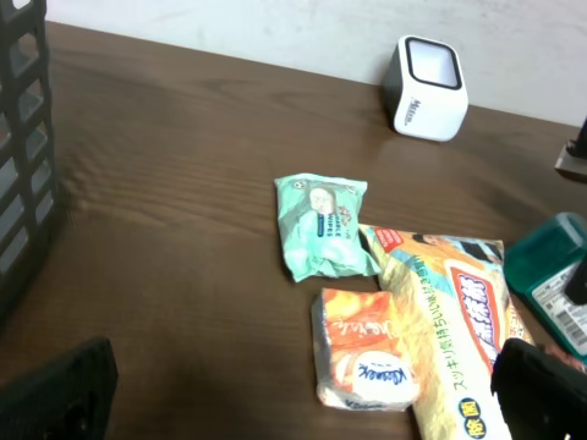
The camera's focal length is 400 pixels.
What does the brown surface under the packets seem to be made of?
Wood, or a wood-look material
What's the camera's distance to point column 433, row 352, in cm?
21.8
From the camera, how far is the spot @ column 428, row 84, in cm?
45.9
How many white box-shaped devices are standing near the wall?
One
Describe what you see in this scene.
Several small packaged items lie on a dark brown wooden surface, including a mint green packet, an orange and white packet, and a larger yellow and orange packet with Japanese writing. A white device stands near a pale wall at the back, and a dark green item with a white label is on the right. Part of a dark basket-like object with holes shows on the left, and dark gripper parts show at the edges.
